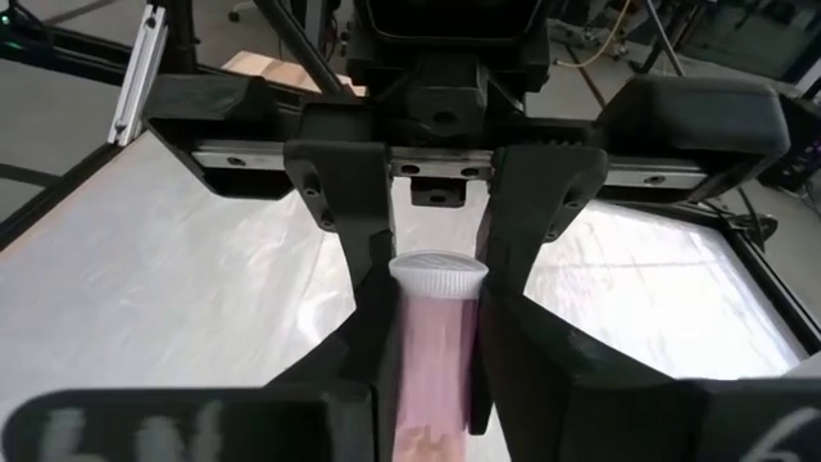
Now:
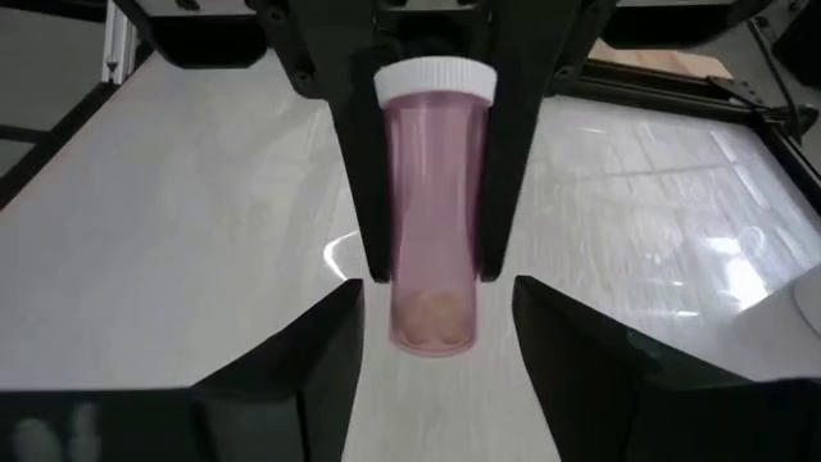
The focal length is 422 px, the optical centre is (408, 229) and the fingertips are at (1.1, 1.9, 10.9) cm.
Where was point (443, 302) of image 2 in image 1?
[439, 441]
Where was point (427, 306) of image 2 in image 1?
[426, 441]
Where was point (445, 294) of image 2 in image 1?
[440, 435]
